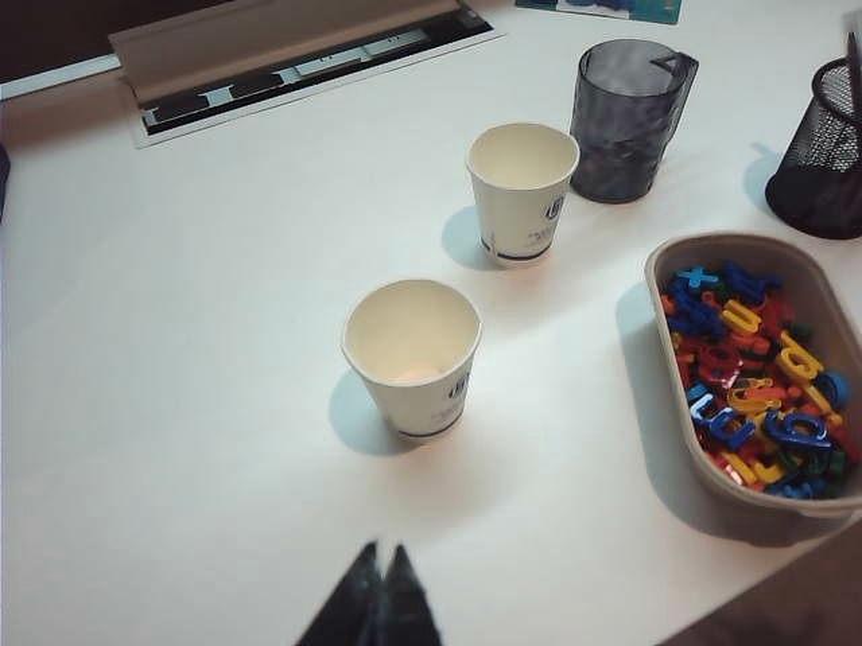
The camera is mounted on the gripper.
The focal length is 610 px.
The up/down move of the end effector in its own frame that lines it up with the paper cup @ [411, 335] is 10.8 centimeters down.
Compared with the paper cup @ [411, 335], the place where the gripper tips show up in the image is lower.
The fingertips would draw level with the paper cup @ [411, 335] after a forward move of 25.9 centimeters.
